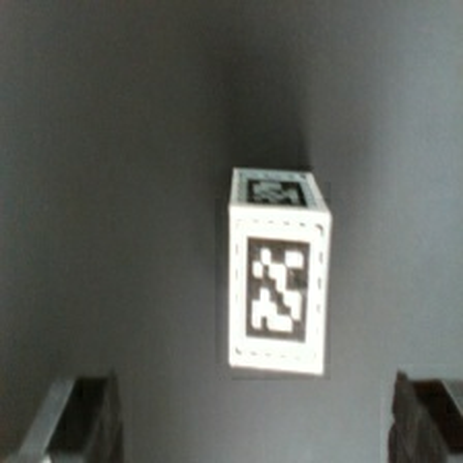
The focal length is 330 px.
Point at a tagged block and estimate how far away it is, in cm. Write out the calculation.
Pixel: (280, 222)
Edges: (230, 271), (327, 271)
Apparent span = 327 - 230 = 97 px
Physical span ≈ 3.0 cm
Distance from the camera = focal length * physical span / apparent span = 330 * 3.0 / 97 = 10.2 cm
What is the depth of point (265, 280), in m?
0.103
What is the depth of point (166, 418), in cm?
14.8
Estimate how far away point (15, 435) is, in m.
0.153
